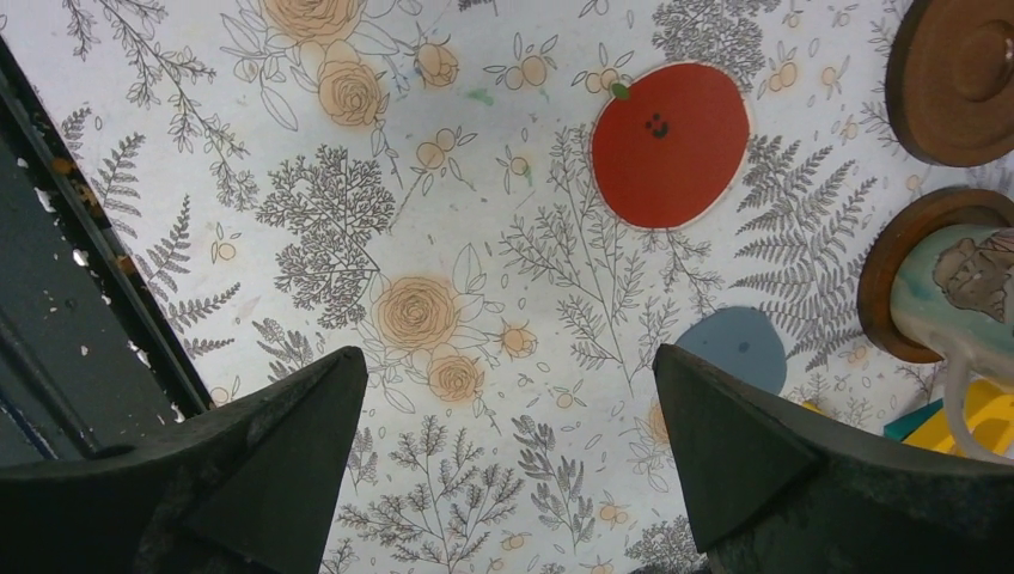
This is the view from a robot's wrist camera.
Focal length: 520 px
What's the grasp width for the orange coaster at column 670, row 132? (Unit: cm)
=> 8
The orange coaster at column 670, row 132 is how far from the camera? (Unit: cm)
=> 26
